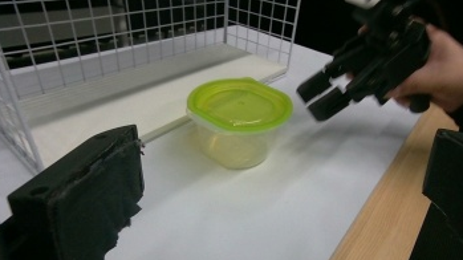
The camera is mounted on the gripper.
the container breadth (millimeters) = 93
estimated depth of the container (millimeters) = 265
